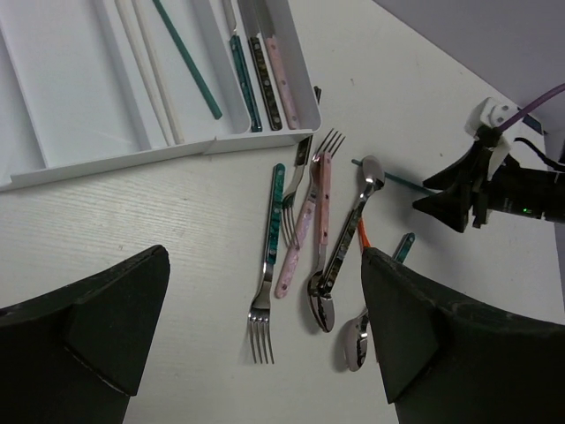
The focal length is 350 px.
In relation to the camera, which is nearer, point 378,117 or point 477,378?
point 477,378

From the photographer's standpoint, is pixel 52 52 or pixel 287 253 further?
pixel 287 253

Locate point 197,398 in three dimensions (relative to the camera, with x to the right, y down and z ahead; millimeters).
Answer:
(-72, 167, 313)

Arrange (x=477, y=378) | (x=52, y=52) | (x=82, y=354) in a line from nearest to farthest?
(x=477, y=378) → (x=82, y=354) → (x=52, y=52)

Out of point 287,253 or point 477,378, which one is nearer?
point 477,378

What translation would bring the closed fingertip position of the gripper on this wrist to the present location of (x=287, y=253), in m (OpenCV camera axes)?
(0.018, 0.025, 0.237)

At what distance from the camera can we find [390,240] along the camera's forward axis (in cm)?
47.6

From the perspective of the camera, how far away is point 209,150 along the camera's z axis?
0.349 m

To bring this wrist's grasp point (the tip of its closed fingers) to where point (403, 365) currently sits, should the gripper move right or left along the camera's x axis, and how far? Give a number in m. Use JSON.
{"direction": "right", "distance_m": 0.042}

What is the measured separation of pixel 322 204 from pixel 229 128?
13.7 cm

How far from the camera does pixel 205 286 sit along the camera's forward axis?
33.5 cm

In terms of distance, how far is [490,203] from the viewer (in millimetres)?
418

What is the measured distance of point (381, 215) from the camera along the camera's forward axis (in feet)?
1.562

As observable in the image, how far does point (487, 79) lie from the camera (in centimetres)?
69.5

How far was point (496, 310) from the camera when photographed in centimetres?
8.1

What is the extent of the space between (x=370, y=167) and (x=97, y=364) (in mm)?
430

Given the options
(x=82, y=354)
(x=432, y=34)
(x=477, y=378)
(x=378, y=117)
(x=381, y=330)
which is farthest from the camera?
(x=432, y=34)

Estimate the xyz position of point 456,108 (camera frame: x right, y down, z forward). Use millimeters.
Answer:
(329, -195, 624)

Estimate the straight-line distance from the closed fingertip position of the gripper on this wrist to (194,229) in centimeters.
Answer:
20.5

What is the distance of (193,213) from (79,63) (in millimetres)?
169

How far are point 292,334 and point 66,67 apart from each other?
33.7 centimetres

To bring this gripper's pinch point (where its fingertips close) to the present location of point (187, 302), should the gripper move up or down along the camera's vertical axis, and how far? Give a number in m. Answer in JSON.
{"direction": "down", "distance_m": 0.065}

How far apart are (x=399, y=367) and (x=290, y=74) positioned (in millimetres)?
379

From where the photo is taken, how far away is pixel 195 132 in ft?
1.158

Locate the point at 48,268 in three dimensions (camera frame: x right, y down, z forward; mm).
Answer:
(-182, 42, 274)

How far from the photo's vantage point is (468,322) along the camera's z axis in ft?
0.224

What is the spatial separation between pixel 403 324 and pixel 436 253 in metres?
0.470
